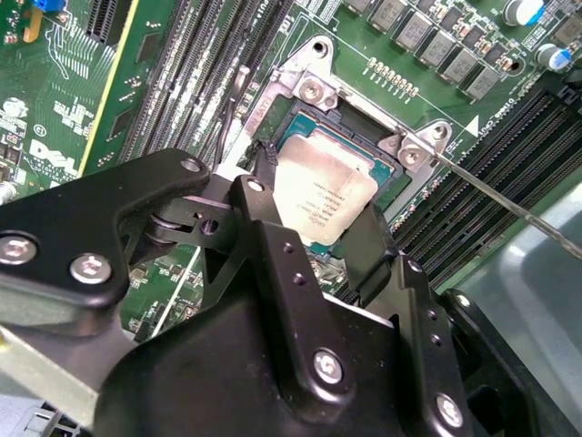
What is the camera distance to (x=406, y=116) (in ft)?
0.453

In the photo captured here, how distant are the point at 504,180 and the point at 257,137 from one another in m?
0.103

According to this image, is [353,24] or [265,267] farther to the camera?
[353,24]

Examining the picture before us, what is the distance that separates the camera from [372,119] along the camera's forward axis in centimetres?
13.9

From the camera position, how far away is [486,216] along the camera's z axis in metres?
0.158

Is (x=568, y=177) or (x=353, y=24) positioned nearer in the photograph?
(x=353, y=24)

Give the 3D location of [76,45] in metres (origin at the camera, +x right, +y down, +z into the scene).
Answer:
(-0.079, -0.063, 0.132)

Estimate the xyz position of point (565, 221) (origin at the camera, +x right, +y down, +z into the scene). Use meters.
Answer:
(0.116, 0.003, 0.150)

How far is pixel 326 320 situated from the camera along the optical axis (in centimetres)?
7.3

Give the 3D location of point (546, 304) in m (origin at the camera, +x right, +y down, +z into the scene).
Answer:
(0.100, 0.035, 0.139)

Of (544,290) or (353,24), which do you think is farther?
(544,290)

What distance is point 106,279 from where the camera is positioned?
64mm

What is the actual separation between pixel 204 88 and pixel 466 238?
0.131 metres

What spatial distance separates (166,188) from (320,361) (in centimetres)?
5.9

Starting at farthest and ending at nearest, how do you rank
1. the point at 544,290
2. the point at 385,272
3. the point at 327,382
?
the point at 544,290
the point at 385,272
the point at 327,382

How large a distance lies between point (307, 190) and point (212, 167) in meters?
0.041

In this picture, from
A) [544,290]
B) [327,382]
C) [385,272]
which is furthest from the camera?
[544,290]

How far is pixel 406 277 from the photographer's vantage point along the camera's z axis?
111 mm

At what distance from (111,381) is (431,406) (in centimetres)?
5.8

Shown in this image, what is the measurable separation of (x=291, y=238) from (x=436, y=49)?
0.084 metres

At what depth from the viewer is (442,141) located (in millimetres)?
142

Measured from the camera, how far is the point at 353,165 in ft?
0.465

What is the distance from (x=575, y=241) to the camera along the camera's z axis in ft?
0.469
